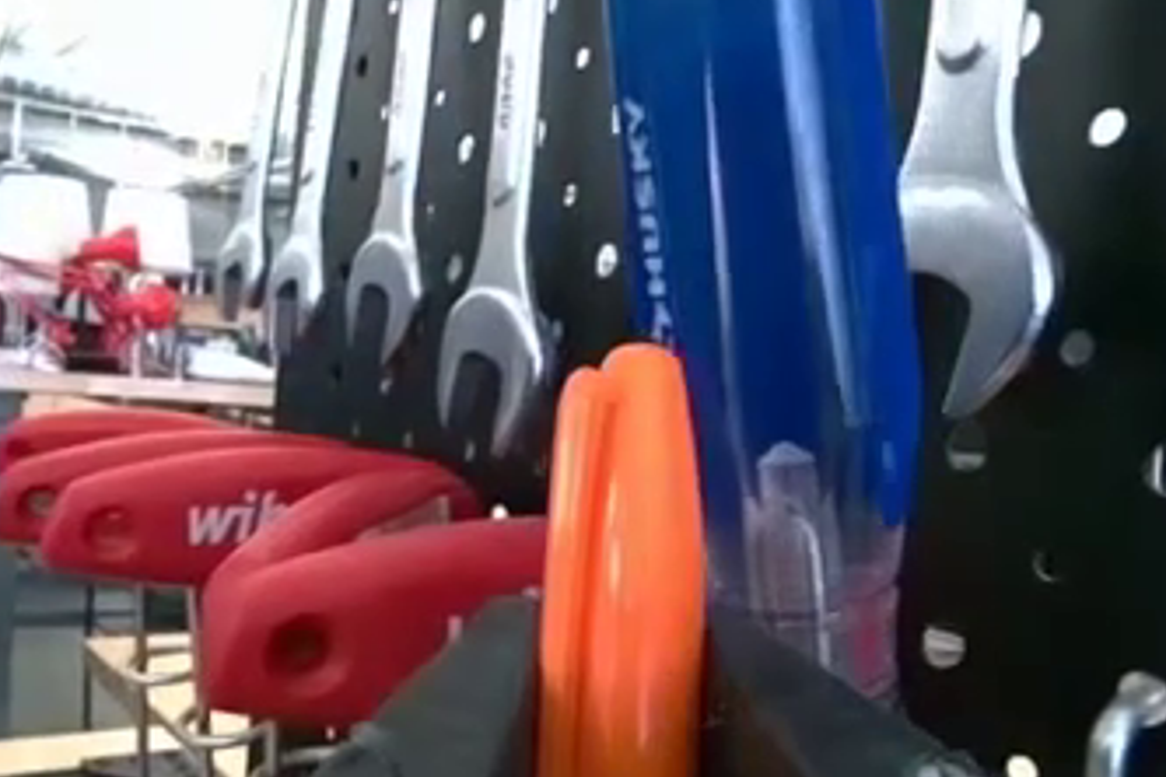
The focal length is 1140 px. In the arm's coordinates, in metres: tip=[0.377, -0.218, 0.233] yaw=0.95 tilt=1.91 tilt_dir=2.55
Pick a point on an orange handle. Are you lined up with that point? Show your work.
Orange handle: pixel (621, 705)
Going straight down, the gripper lands at: (617, 655)
Error right in the picture ≈ -0.003 m
Error up in the picture ≈ -0.020 m
Picture right, in the arm's axes = (cos(yaw), sin(yaw)) = (cos(0.95), sin(0.95)) = (0.582, 0.813)
Picture up, in the arm's axes = (-sin(yaw), cos(yaw)) = (-0.813, 0.582)
Move = error right * picture right + error up * picture up = -0.003 * (0.582, 0.813) + (-0.020) * (-0.813, 0.582) = (0.015, -0.014) m
Target = tip + move = (0.377, -0.218) + (0.015, -0.014) = (0.392, -0.232) m
Length of the move = sqrt(0.015^2 + (-0.014)^2) = 0.021 m
Lined up (within 0.02 m)? 0.021 >= 0.02, so no
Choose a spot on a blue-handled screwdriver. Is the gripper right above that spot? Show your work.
Blue-handled screwdriver: pixel (772, 215)
Going straight down, the gripper lands at: (617, 655)
Error right in the picture ≈ 0.010 m
Error up in the picture ≈ 0.000 m
Picture right, in the arm's axes = (cos(yaw), sin(yaw)) = (cos(0.95), sin(0.95)) = (0.582, 0.813)
Picture up, in the arm's axes = (-sin(yaw), cos(yaw)) = (-0.813, 0.582)
Move = error right * picture right + error up * picture up = 0.010 * (0.582, 0.813) + 0.000 * (-0.813, 0.582) = (0.006, 0.008) m
Target = tip + move = (0.377, -0.218) + (0.006, 0.008) = (0.383, -0.210) m
Length of the move = sqrt(0.006^2 + 0.008^2) = 0.010 m
Lined up (within 0.02 m)? 0.010 < 0.02, so yes
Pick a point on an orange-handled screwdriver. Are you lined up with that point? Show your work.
Orange-handled screwdriver: pixel (621, 565)
Going straight down, the gripper lands at: (617, 655)
Error right in the picture ≈ -0.002 m
Error up in the picture ≈ -0.018 m (as if seen from straight overhead; perspective puts the point's pixel above the landing spot)
Picture right, in the arm's axes = (cos(yaw), sin(yaw)) = (cos(0.95), sin(0.95)) = (0.582, 0.813)
Picture up, in the arm's axes = (-sin(yaw), cos(yaw)) = (-0.813, 0.582)
Move = error right * picture right + error up * picture up = -0.002 * (0.582, 0.813) + (-0.018) * (-0.813, 0.582) = (0.013, -0.012) m
Target = tip + move = (0.377, -0.218) + (0.013, -0.012) = (0.390, -0.230) m
Length of the move = sqrt(0.013^2 + (-0.012)^2) = 0.018 m
Lined up (within 0.02 m)? 0.018 < 0.02, so yes
